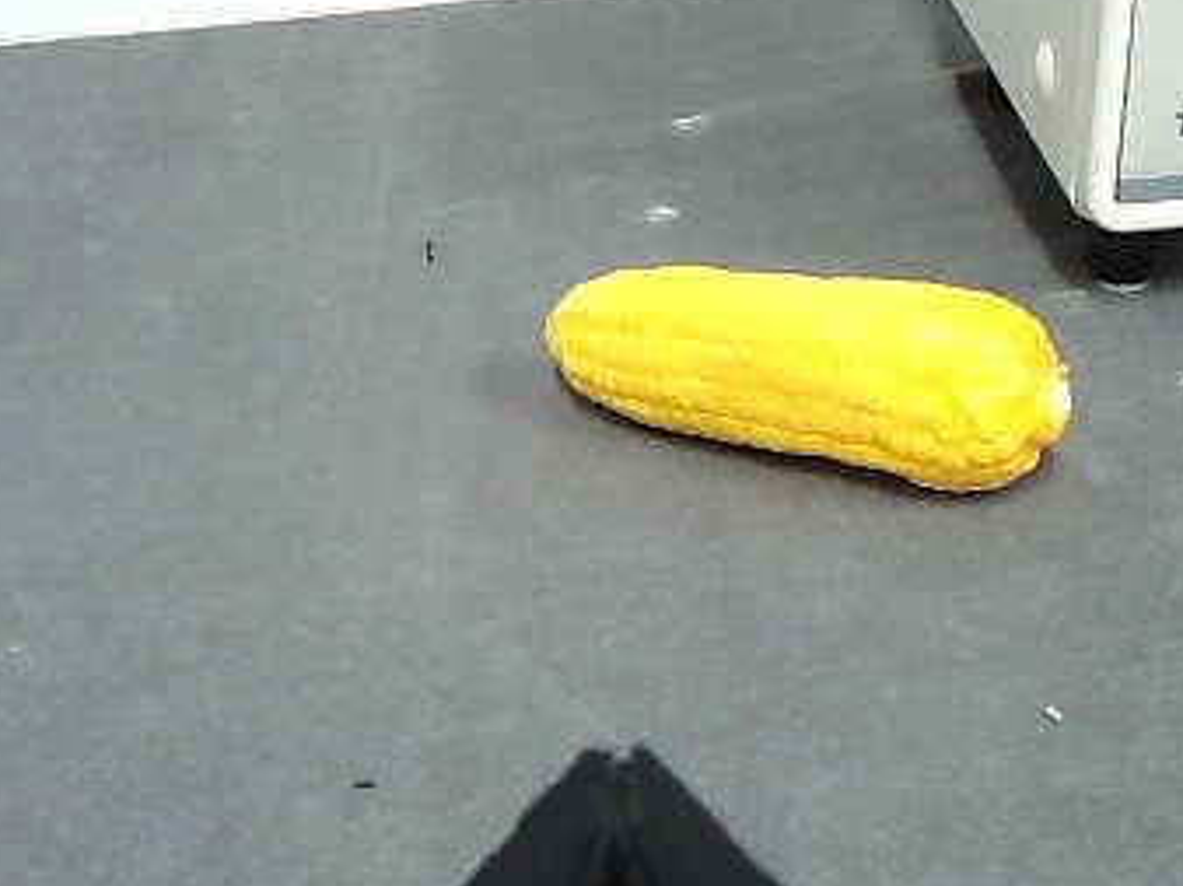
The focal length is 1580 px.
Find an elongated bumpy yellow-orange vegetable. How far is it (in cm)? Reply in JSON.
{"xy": [810, 372], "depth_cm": 36.0}
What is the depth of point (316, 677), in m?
0.33
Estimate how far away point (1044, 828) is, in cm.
28.0
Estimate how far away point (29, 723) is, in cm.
32.7
